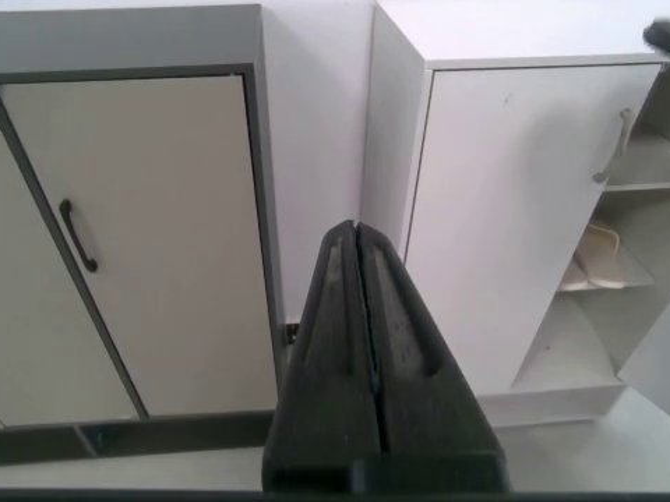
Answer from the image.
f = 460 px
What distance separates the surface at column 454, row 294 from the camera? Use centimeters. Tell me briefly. It's about 68.2cm away.
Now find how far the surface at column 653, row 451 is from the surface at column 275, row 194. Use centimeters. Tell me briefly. About 94.5cm, straight-line.
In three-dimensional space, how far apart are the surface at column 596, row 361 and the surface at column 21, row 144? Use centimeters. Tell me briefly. Close to 104.6cm.
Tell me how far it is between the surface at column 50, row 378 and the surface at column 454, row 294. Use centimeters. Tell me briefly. They're about 65.4cm apart.
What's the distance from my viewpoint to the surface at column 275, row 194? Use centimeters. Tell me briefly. Somewhere near 86.6cm.
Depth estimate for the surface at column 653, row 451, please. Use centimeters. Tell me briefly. Maybe 96.0cm.
